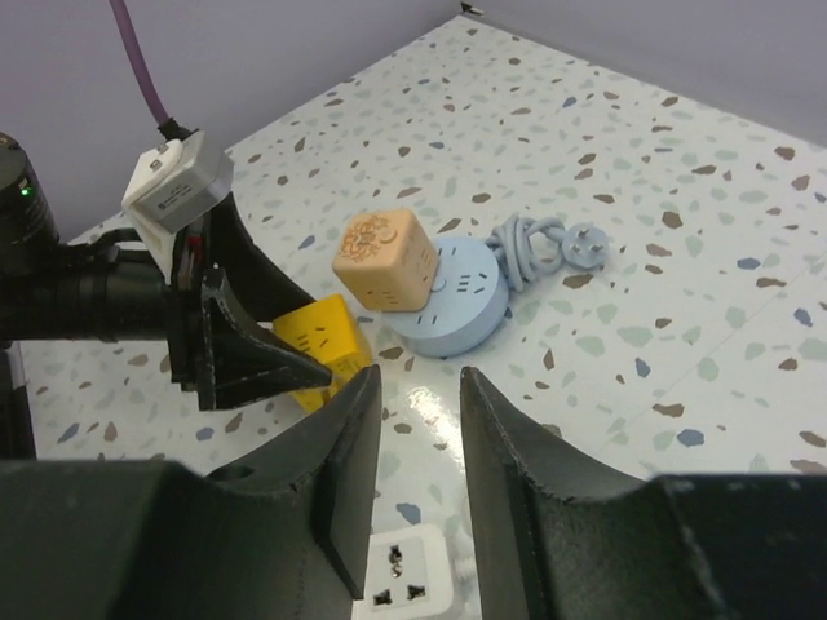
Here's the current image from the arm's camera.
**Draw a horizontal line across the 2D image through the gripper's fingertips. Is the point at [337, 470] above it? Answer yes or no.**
no

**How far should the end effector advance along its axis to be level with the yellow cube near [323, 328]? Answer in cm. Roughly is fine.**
15 cm

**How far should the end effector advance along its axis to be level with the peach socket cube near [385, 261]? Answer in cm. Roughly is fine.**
17 cm

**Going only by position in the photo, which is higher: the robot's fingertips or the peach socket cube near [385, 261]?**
the peach socket cube near [385, 261]

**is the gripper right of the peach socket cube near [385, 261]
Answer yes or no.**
yes

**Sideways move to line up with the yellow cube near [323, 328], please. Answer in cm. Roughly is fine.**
left 7 cm

